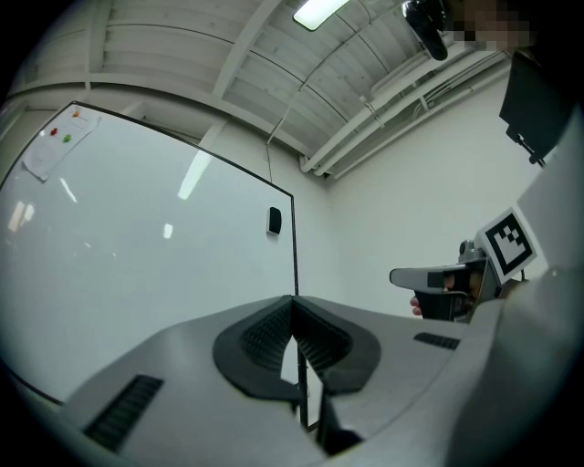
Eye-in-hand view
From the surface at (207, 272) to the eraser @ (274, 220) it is thirty-one centimetres.
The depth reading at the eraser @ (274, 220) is fifty-six centimetres.
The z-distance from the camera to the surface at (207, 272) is thirty-four centimetres.
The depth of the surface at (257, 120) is one hundred sixteen centimetres.
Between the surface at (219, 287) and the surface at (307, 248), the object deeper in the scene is the surface at (307, 248).
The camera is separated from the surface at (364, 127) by one hundred twenty-three centimetres.
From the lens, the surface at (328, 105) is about one hundred eighteen centimetres away.
